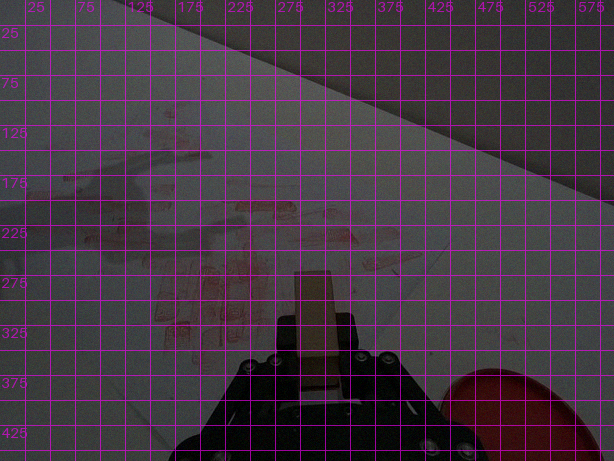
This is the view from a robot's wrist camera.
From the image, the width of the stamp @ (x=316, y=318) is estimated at 0.7 inches.
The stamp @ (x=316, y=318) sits 6.3 inches from the camera.
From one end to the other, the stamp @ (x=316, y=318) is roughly 2.0 inches.
